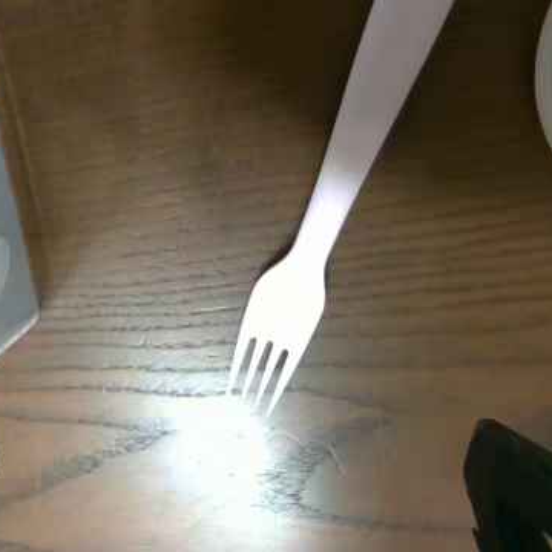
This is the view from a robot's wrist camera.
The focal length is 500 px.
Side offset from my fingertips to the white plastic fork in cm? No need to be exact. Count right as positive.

+2

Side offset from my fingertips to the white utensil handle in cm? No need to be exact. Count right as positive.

+5

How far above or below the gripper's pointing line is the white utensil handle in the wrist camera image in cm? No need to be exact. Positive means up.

+8

